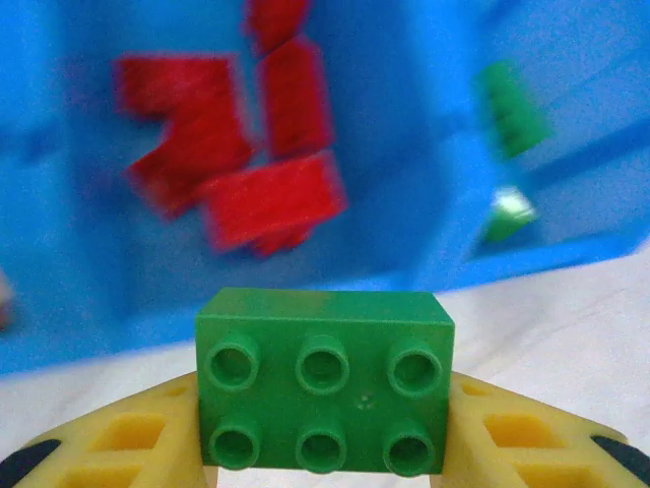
<question>I'd like the distance from the camera to the spot at pixel x=267, y=426. Report lengths in mm. A rough figure will do.</question>
<answer>I'd estimate 76 millimetres.</answer>
<question>If you measured from the camera, would the spot at pixel x=491, y=344 or the spot at pixel x=289, y=143 be closer?</question>
<answer>The spot at pixel x=289, y=143 is the nearer one.</answer>
<question>what is distance of the spot at pixel x=118, y=395 to the camera
Report lengths in mm. A rough figure will do.</question>
<answer>204 millimetres, roughly.</answer>
